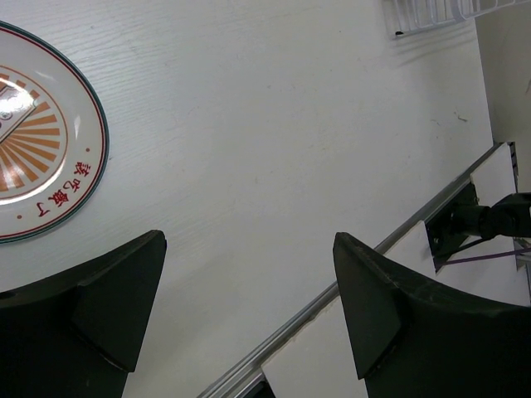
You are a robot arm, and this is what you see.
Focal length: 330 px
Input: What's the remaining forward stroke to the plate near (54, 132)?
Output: 0.151 meters
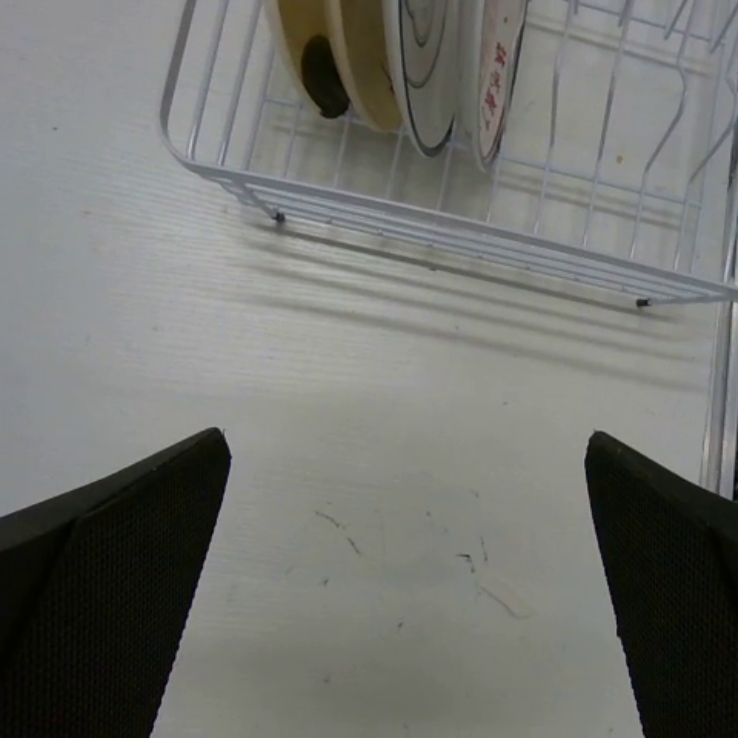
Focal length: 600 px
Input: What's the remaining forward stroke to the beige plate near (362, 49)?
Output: 0.205 meters
